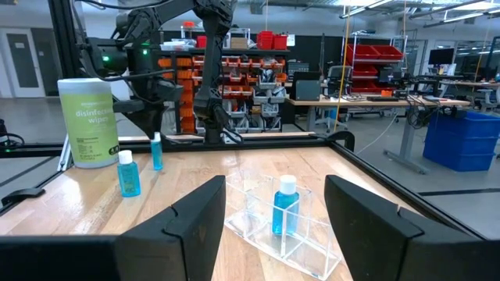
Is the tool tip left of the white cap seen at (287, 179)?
yep
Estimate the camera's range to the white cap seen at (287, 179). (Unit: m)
0.350 m
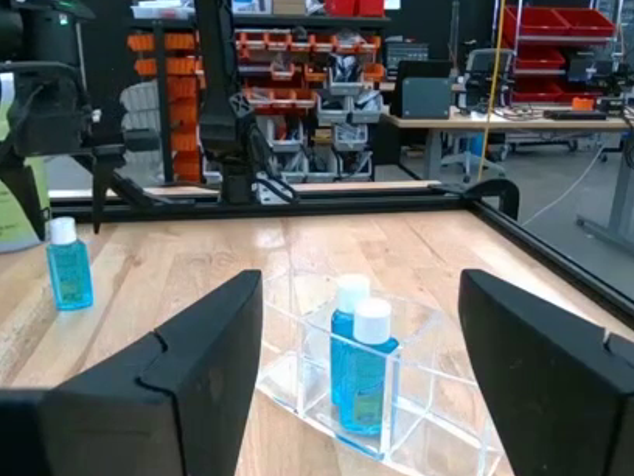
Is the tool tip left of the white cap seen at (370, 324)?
yep
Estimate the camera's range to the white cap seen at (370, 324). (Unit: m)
0.302 m
